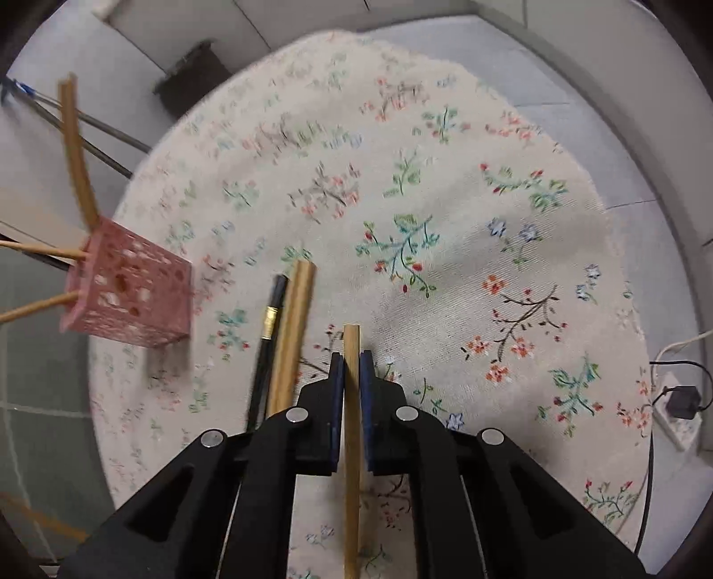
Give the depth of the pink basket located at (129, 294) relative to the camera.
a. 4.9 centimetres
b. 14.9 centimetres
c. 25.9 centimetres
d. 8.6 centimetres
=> b.
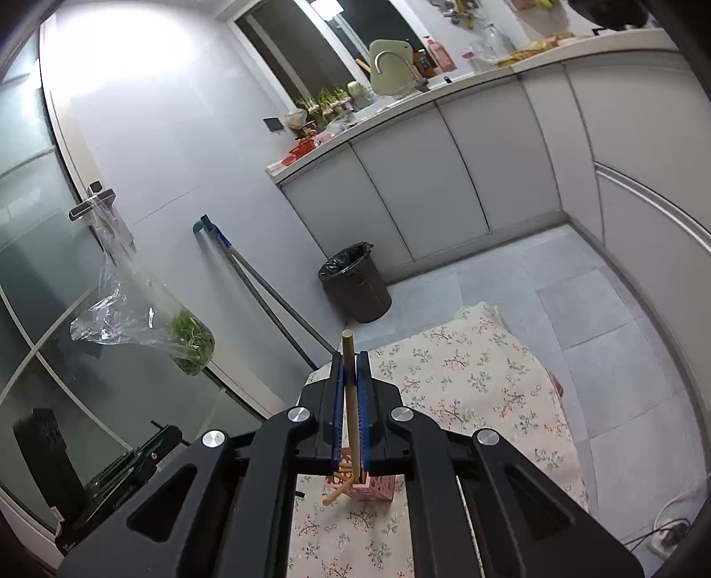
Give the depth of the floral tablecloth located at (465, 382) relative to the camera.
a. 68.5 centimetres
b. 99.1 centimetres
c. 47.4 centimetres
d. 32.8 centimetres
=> c.
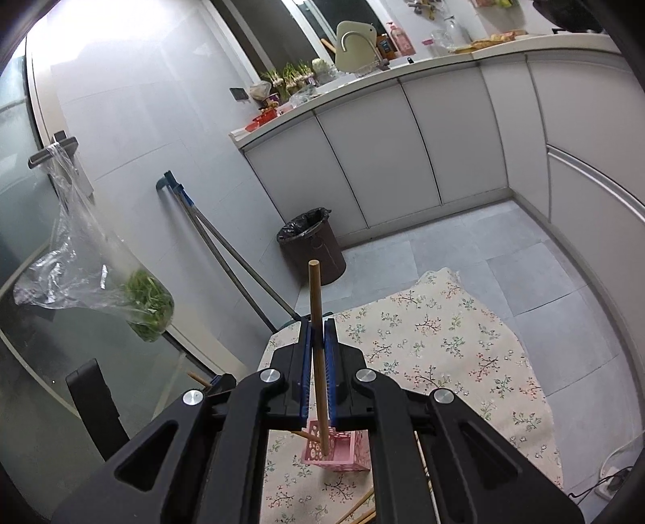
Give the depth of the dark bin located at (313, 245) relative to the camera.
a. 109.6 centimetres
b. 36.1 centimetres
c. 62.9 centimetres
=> a.
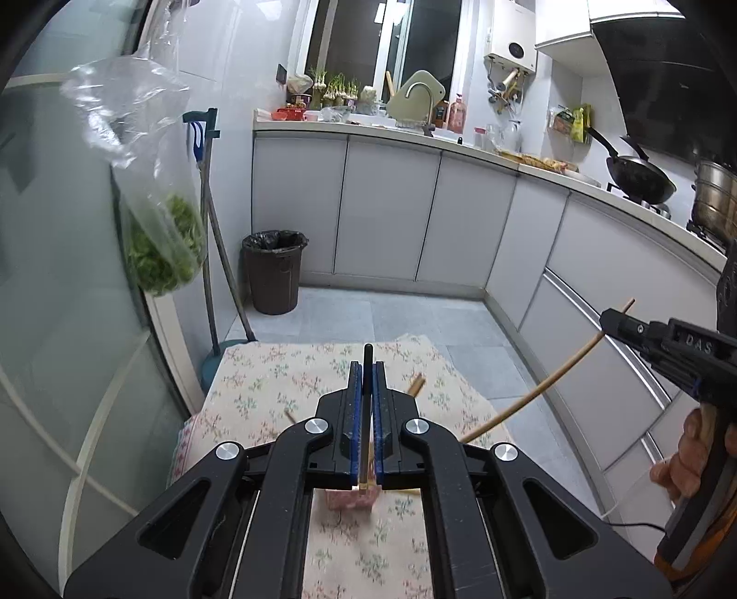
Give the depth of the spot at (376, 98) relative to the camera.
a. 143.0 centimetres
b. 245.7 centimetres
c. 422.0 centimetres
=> a.
